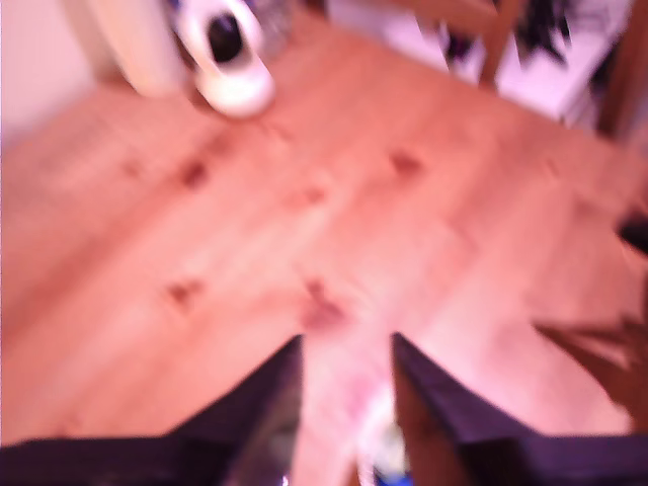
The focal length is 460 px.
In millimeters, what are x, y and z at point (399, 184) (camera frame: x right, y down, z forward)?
(79, -60, 474)

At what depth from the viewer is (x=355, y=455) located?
34.5 centimetres

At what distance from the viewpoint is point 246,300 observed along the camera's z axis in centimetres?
41.3

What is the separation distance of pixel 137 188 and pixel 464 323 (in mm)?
352

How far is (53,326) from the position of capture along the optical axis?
1.339 ft

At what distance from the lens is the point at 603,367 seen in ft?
1.215

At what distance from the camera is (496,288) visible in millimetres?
409

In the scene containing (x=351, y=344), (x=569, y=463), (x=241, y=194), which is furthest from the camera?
(x=241, y=194)

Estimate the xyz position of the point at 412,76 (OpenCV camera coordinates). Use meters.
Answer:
(0.109, -0.202, 0.559)

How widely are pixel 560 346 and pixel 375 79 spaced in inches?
14.19

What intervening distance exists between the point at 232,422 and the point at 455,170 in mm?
438

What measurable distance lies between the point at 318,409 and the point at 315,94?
1.183ft

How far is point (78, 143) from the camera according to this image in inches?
20.64

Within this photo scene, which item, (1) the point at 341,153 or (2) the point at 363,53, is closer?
(1) the point at 341,153

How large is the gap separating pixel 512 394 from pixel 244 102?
1.303 feet

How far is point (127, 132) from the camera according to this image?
0.530m

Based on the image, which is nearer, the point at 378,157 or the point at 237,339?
the point at 237,339

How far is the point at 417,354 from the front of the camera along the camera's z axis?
0.375 feet

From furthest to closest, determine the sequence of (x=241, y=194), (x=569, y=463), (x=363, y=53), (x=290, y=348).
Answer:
(x=363, y=53) > (x=241, y=194) > (x=290, y=348) > (x=569, y=463)

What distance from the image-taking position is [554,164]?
479 millimetres

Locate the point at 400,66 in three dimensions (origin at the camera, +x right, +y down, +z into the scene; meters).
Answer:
(0.096, -0.219, 0.570)

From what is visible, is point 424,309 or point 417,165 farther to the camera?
point 417,165

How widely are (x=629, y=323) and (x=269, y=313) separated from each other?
11.98 inches
